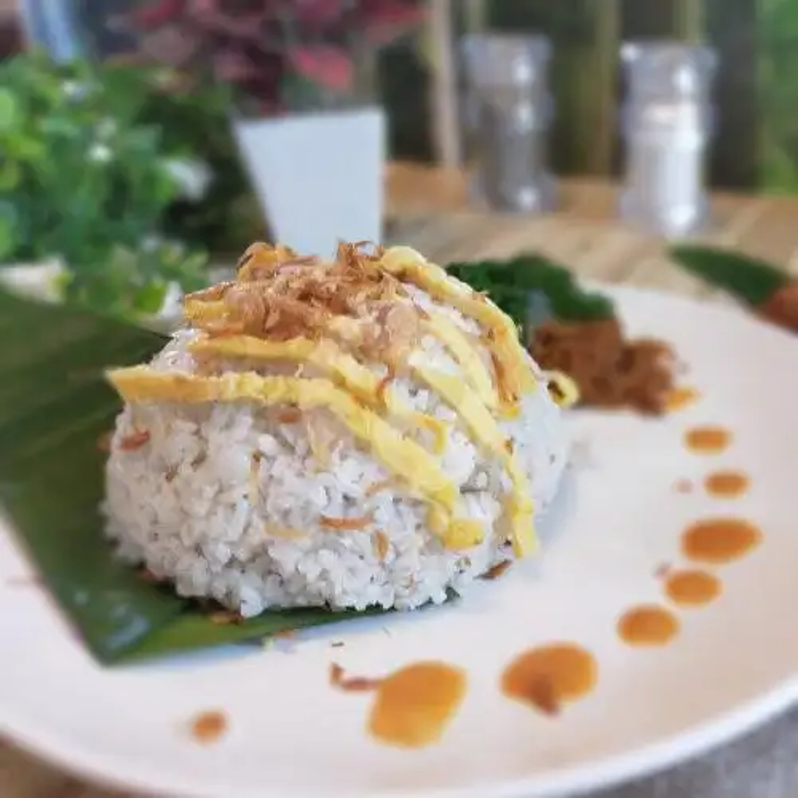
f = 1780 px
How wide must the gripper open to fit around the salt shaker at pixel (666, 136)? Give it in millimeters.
41 mm
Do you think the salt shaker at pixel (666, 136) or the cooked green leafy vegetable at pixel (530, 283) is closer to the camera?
The cooked green leafy vegetable
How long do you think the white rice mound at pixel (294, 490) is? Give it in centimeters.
12.3 cm
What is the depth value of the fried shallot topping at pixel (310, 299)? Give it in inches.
19.7 in
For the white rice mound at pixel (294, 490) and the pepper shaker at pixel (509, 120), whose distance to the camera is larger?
The pepper shaker
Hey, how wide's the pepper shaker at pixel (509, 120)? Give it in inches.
1.6 in
